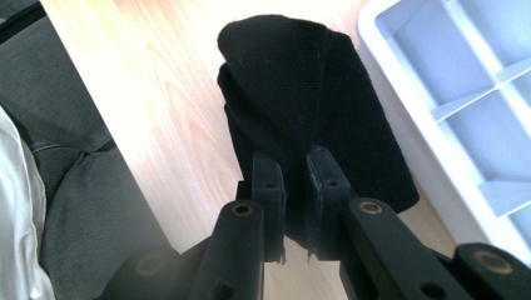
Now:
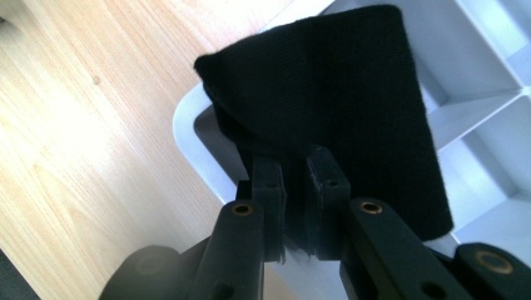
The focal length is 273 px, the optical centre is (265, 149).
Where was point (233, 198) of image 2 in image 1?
on the gripper
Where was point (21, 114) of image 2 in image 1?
[166, 41]
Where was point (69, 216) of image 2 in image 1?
[187, 129]
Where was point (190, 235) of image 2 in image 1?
hidden
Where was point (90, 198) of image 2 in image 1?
[210, 114]
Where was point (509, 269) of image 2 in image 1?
on the gripper
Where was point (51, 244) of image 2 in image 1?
[166, 152]
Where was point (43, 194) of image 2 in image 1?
[169, 108]
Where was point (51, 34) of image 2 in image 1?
out of view
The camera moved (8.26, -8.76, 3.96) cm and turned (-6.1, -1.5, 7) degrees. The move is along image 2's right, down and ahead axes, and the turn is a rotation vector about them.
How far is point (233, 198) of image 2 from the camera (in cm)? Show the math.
Match in image 1: it moves with the camera, so can't triangulate
Estimated depth ≈ 10.4 cm
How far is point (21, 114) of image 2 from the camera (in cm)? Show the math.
Match in image 1: (166, 41)
Lens distortion: small
With the camera's turn undone = (166, 41) rotated by (6.1, 1.5, -7) degrees = (155, 20)
Shift in x = 155 - 21 = 134 px
Pixels from centre = 155 - 265 = -110 px
Depth = (focal length × move right - pixels from centre × move ahead) / shift = (273 × 8.26 - (-110) × 3.96) / 134 = (2254.98 - (-435.6)) / 134 = 2690.58 / 134 = 20.1 cm
